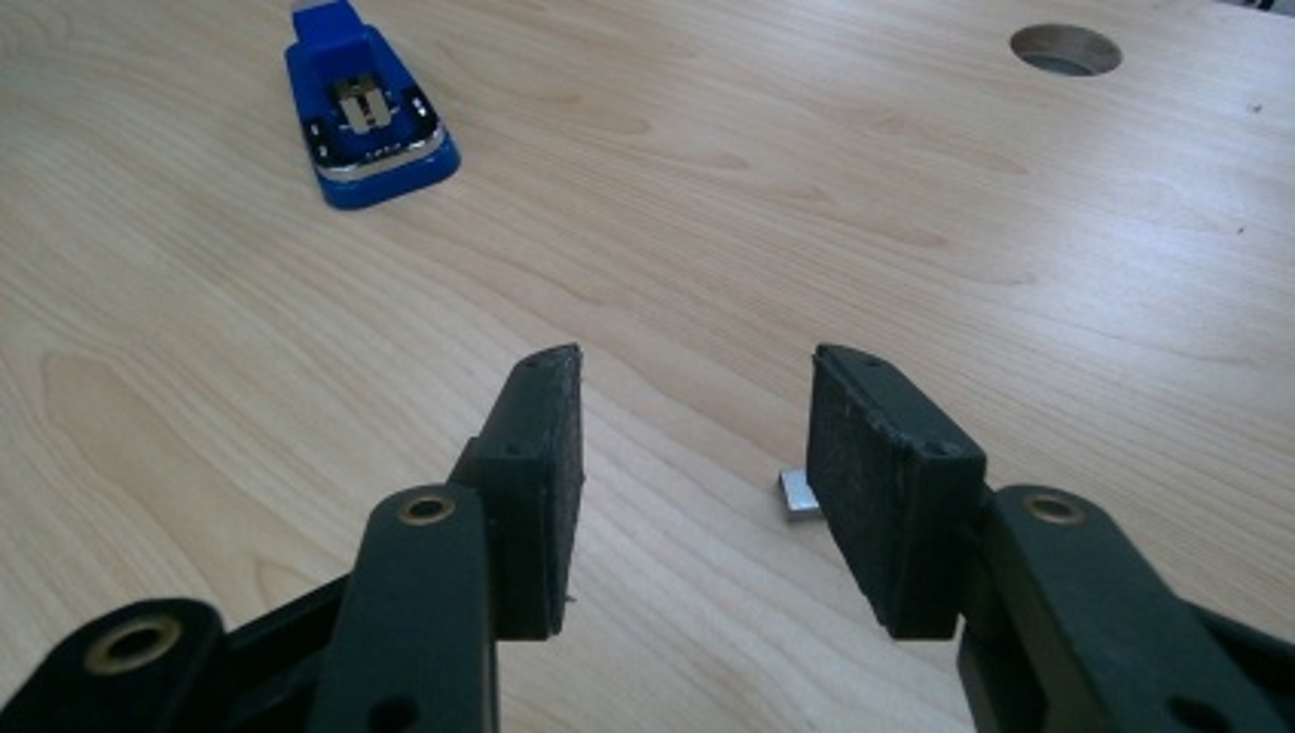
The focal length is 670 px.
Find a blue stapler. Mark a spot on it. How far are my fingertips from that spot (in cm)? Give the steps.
Where the fingertips would meet: at (698, 417), depth ~ 11.2 cm
Blue stapler: at (374, 132), depth ~ 27.4 cm
Ahead = object depth - fingertip depth = 27.4 - 11.2 = 16.2 cm
Right of the fingertips ~ -12.1 cm
Down from the fingertips ~ -10.6 cm
Straight-line distance = sqrt(ahead**2 + right**2 + down**2) = sqrt(16.2**2 + (-12.1)**2 + (-10.6)**2) = 22.8 cm
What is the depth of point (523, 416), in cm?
8.4
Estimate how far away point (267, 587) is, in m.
0.177
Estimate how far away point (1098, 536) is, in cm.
6.6
